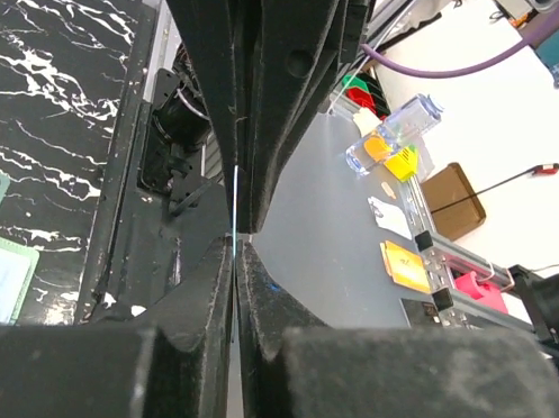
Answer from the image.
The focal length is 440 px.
Of the pair pixel (x=235, y=202) and pixel (x=492, y=16), the one farther out is pixel (x=492, y=16).
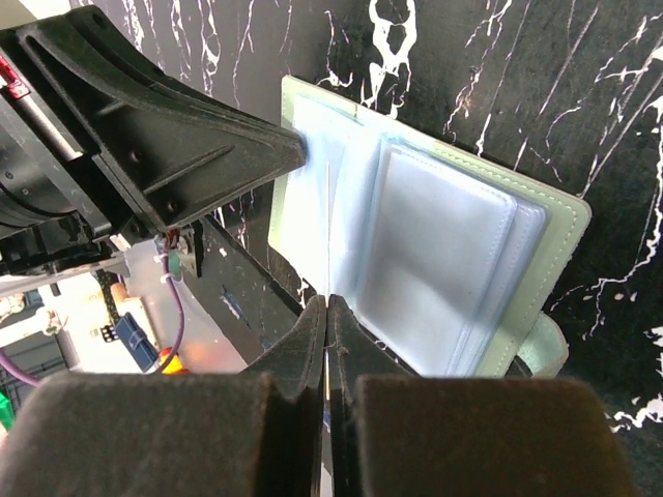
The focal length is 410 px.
Of the pair pixel (x=431, y=74) and pixel (x=269, y=243), the one farther out is pixel (x=269, y=243).
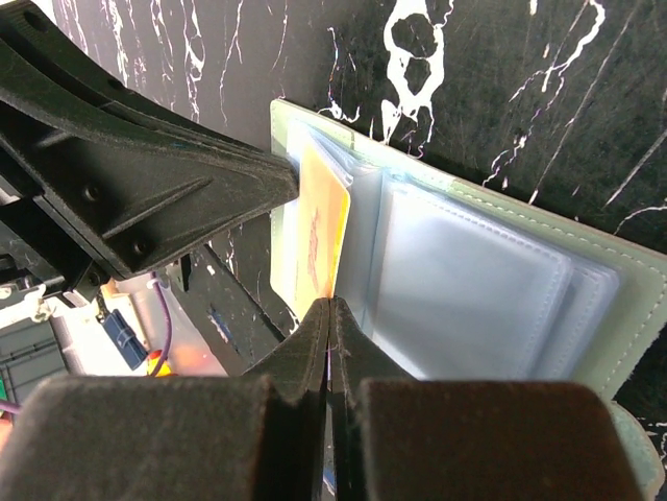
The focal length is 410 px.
Of the pair pixel (x=266, y=337) and pixel (x=603, y=367), the one farther out is pixel (x=266, y=337).
